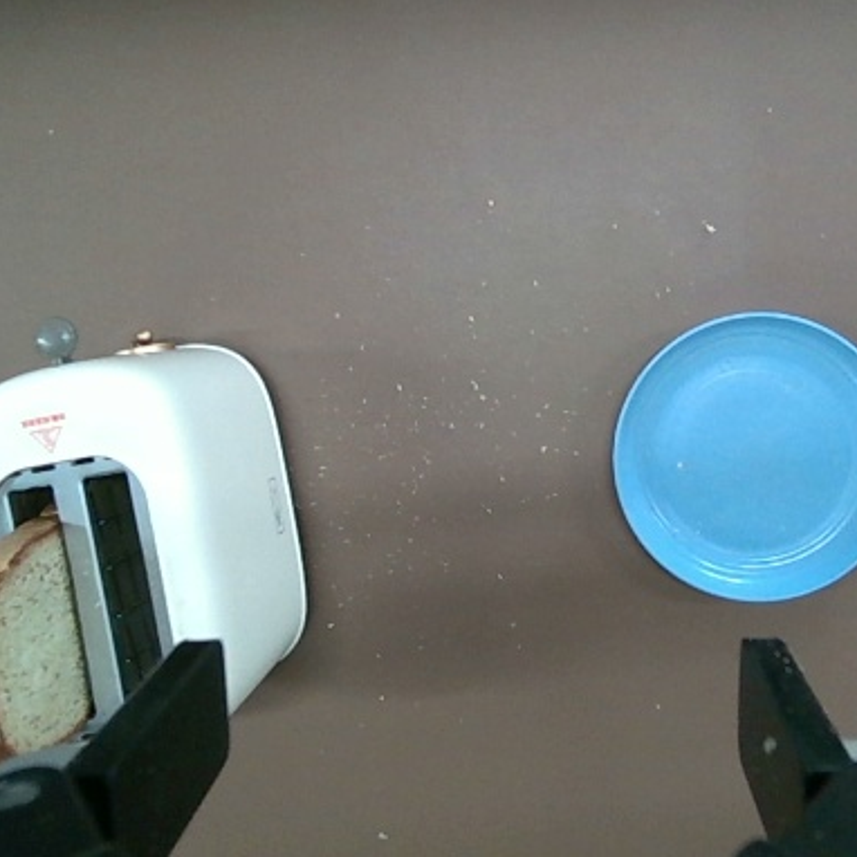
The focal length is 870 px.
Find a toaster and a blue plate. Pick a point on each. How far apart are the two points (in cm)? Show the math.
Toaster: pixel (146, 443), depth ≈ 45.9 cm
Blue plate: pixel (761, 443), depth ≈ 60.5 cm
Difference in the image plane ≈ 36.3 cm
Depth difference = 60.5 - 45.9 = 14.6 cm
Distance = sqrt(difference in the image plane^2 + depth difference^2) = sqrt(36.3^2 + 14.6^2) = 39.1 cm
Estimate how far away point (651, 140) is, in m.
0.61
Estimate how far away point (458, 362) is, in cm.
61.6
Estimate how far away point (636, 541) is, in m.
0.62
